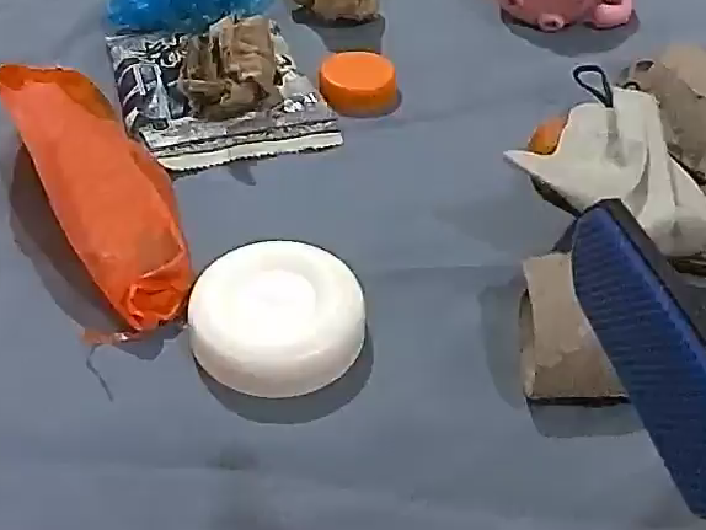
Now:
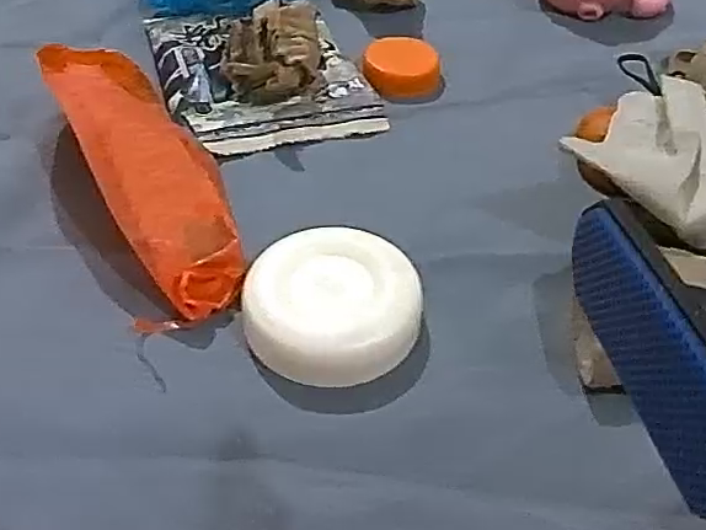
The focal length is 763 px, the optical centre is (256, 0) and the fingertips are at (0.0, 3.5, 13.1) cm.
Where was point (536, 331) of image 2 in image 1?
[482, 343]
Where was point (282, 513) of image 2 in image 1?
[249, 520]
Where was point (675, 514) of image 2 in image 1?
[650, 522]
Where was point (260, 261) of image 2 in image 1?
[206, 274]
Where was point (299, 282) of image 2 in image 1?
[244, 295]
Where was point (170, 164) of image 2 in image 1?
[121, 179]
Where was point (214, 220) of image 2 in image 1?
[162, 234]
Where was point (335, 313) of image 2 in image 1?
[279, 326]
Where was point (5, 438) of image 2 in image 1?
out of view
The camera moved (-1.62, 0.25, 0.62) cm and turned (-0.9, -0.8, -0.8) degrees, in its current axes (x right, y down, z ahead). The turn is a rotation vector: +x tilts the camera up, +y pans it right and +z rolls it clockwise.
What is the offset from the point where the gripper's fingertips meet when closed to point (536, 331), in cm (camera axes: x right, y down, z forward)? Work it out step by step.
Match in image 1: (482, 343)
Lens distortion: too large to triangulate
Depth ≈ 23.3 cm
Right of the camera ≈ 9.7 cm
Down from the camera ≈ 11.5 cm
Offset = (right, down, depth) − fingertips = (9.7, 11.5, 23.3) − (0.0, 3.5, 13.1) = (9.7, 8.0, 10.2) cm
Is that point where the fingertips would close? no
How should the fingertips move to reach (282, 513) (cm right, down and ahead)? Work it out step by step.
Match in image 1: (249, 520)
Lens distortion: too large to triangulate
Depth ≈ 17.8 cm
Right of the camera ≈ 0.7 cm
Down from the camera ≈ 14.4 cm
Offset = (right, down, depth) − fingertips = (0.7, 14.4, 17.8) − (0.0, 3.5, 13.1) = (0.7, 10.9, 4.7) cm
Is that point where the fingertips would close? no
